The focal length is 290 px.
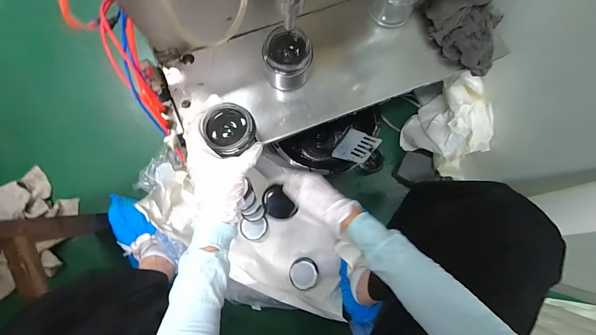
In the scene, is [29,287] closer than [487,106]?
Yes

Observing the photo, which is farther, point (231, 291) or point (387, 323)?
point (231, 291)

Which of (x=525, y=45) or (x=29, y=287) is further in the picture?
(x=525, y=45)

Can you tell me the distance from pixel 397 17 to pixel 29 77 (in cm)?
86.1

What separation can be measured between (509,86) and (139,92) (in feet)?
2.267

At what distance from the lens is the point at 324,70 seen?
58.8 centimetres

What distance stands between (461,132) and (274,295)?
526mm

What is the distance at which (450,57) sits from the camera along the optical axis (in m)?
0.445

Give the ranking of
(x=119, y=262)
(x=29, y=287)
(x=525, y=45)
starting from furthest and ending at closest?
(x=119, y=262) > (x=525, y=45) > (x=29, y=287)

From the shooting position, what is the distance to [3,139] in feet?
2.382

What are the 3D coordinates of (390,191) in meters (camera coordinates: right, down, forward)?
(0.236, 0.060, 0.747)

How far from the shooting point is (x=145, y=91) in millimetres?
380

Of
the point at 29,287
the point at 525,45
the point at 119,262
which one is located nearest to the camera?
the point at 29,287

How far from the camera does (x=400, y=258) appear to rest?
36.0 centimetres

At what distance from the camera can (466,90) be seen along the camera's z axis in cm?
59.9

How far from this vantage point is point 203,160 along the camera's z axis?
346mm

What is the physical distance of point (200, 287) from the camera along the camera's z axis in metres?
0.315

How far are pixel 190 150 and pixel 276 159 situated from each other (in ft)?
1.073

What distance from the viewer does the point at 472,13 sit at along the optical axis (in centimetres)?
42.0

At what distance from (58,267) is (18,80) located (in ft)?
1.541

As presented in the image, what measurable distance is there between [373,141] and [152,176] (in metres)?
0.531

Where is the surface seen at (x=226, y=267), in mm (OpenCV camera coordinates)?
(-84, 118, 346)

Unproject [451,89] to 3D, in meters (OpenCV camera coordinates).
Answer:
(0.308, -0.157, 0.587)
